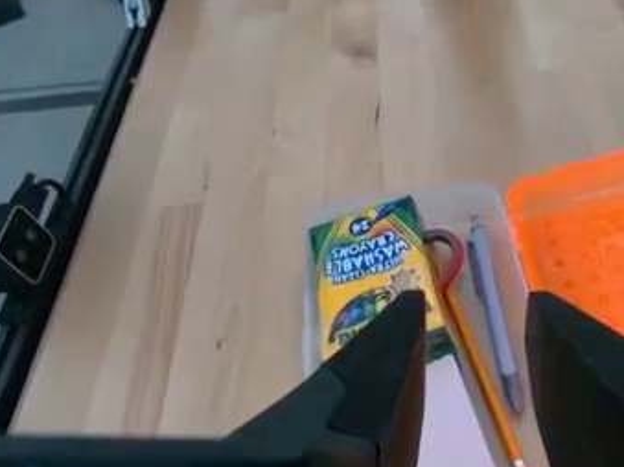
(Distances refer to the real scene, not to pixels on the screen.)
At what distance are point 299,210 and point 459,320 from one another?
0.515ft

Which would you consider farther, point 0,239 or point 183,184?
point 183,184

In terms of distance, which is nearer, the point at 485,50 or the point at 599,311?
the point at 599,311

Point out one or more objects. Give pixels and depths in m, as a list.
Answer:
- green-and-yellow crayon box (365, 273): 0.355 m
- pen (497, 339): 0.346 m

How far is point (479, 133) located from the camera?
1.548ft

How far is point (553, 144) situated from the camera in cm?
44.6

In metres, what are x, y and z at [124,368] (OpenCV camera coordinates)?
(-0.117, 0.086, 0.406)

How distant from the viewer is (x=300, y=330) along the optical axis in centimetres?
39.3

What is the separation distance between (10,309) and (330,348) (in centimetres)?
24.0

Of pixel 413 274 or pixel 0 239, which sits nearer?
pixel 413 274

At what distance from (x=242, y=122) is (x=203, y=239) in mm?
131

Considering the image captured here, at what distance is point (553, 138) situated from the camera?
1.476 ft

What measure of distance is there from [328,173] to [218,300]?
0.433 ft

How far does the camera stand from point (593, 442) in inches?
2.78

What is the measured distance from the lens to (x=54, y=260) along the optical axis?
0.467 meters

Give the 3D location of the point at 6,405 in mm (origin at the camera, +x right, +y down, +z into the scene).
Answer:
(-187, 107, 410)

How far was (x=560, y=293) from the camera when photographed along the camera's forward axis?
361mm

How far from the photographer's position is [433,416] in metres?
0.317
